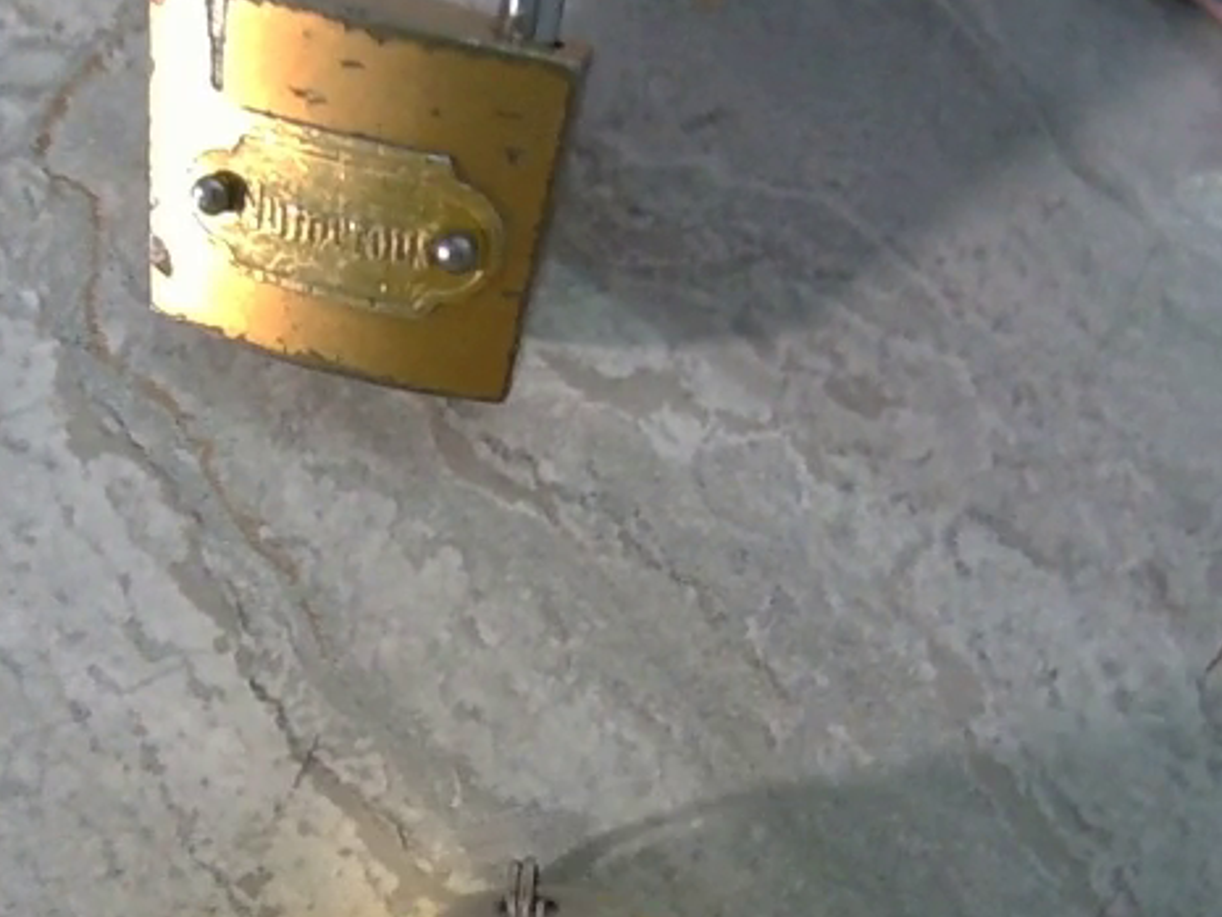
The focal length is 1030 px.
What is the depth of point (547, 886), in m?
0.093
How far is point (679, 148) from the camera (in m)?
0.088
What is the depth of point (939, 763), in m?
0.093
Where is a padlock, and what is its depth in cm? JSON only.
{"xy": [358, 137], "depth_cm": 6.9}
